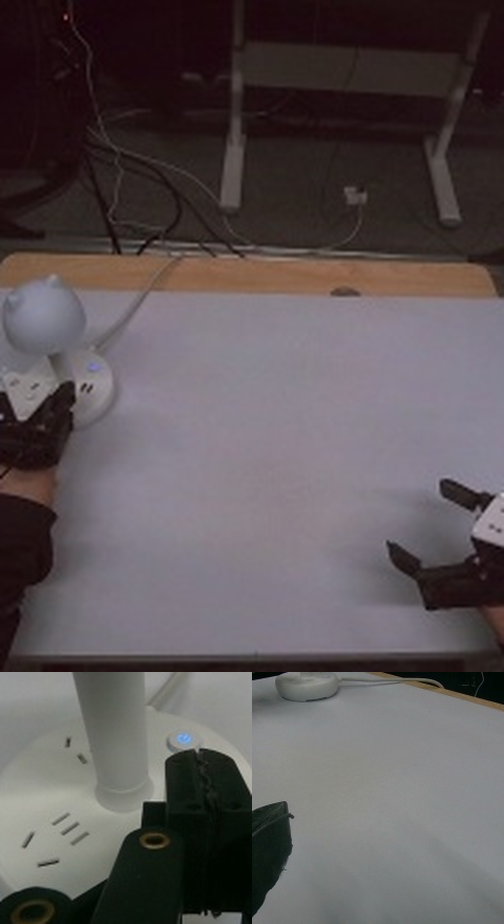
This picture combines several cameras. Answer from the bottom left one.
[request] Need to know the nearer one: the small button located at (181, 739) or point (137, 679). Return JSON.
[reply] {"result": "point (137, 679)"}
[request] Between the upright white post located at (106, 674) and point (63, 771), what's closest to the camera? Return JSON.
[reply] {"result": "upright white post located at (106, 674)"}
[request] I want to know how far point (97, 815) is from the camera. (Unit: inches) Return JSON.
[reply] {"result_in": 5.8}
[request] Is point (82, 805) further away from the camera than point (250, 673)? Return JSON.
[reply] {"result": false}
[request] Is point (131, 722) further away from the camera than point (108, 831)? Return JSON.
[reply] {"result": false}
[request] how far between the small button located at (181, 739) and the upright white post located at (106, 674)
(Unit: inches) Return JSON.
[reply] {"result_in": 2.9}
